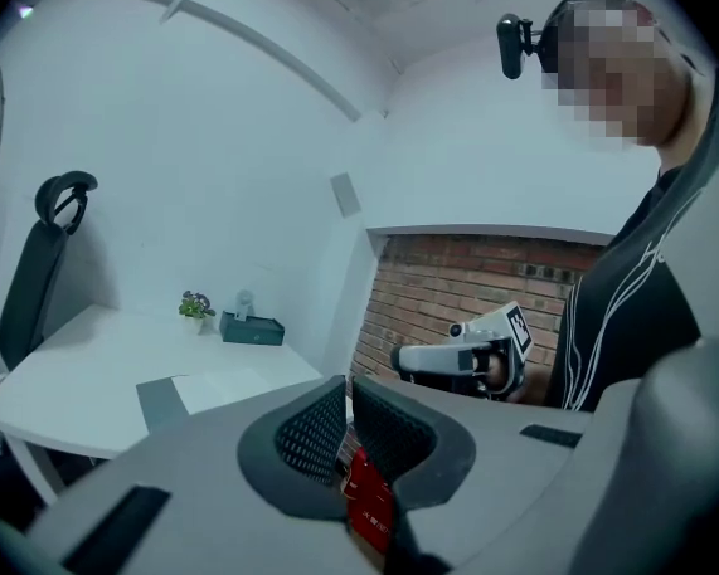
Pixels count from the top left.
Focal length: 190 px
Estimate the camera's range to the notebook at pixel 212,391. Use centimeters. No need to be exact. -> I'd say 32 centimeters.
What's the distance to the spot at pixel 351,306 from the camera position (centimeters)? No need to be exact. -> Roughly 99 centimeters.
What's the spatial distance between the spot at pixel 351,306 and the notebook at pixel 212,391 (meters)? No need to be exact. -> It's about 0.74 meters.
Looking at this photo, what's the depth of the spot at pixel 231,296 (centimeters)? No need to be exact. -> Looks like 68 centimeters.
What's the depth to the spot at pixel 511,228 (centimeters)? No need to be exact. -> Roughly 56 centimeters.
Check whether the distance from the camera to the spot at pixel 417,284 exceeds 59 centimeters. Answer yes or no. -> Yes.
